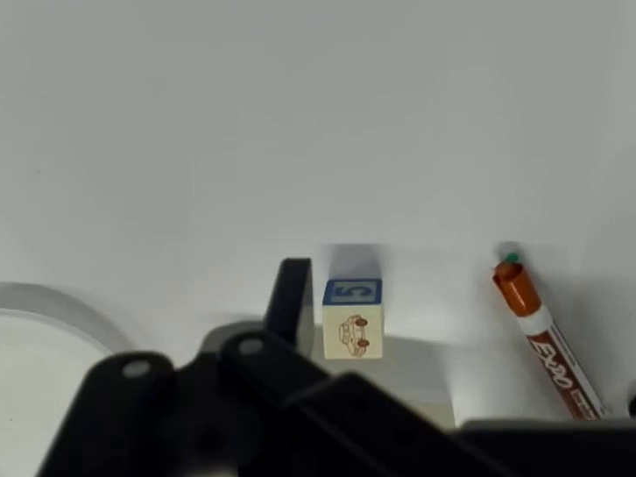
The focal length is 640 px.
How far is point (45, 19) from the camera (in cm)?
30.9
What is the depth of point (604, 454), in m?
0.090
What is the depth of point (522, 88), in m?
0.310
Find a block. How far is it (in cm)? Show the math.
Position in the image: (352, 295)
Opposite edges: (353, 279), (353, 359)
Span in pixels = 359 − 279 = 80 px
Physical span ≈ 4.0 cm
Depth = focal length × physical span / span in pixels = 640 × 4.0 / 80 = 32.0 cm
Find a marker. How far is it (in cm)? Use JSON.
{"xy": [512, 278], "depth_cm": 32.3}
